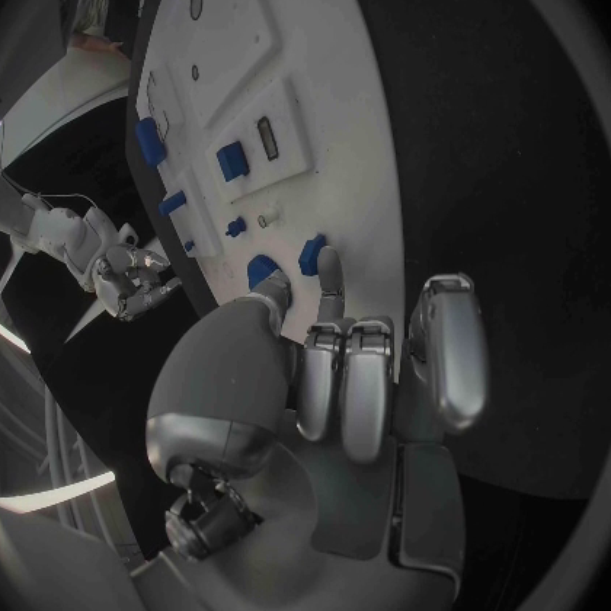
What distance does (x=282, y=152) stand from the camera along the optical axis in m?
0.109

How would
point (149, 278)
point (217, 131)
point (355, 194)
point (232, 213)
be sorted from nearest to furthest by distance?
point (355, 194) → point (217, 131) → point (232, 213) → point (149, 278)

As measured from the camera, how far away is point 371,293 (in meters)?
0.135

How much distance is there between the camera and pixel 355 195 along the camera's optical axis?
0.106m

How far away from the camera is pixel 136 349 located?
3.304 feet

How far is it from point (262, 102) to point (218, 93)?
1.92 inches

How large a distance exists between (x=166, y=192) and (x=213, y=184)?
0.215m

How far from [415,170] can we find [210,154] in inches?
6.78

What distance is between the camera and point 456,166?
69 mm

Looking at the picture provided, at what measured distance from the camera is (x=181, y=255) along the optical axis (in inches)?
16.77

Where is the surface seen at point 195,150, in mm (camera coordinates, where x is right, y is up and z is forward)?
(-122, 141, 176)

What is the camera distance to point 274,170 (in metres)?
0.122

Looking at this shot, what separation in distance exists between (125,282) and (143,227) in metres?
1.575

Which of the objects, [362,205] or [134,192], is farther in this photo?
[134,192]

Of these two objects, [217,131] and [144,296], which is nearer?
[217,131]

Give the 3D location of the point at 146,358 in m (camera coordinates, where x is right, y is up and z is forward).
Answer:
(-1.057, -0.293, 1.048)

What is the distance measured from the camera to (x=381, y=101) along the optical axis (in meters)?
0.070

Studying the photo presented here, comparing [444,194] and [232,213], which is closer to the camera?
[444,194]

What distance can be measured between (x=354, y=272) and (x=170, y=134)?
236mm

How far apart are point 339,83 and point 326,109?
14mm

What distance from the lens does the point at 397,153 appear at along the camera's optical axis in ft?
0.272

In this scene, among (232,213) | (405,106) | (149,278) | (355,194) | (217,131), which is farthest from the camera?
(149,278)

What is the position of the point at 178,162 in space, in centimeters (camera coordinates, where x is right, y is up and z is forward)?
(-17.5, 16.0, 21.3)
